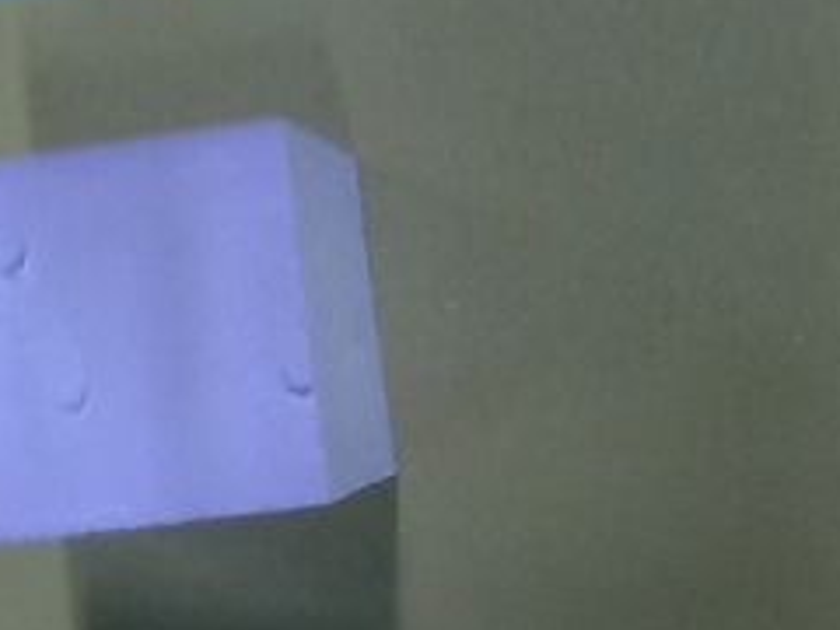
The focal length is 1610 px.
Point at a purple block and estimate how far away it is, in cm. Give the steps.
Location: (155, 299)
Edge pixels: (129, 141), (179, 519)
Span in pixels = √((179 - 129)² + (519 - 141)²) = 381 px
Real span ≈ 6.0 cm
Depth = focal length · real span / span in pixels = 1610 · 6.0 / 381 = 25.4 cm
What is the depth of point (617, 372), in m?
0.299
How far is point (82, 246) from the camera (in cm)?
25.8
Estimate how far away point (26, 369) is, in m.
0.258
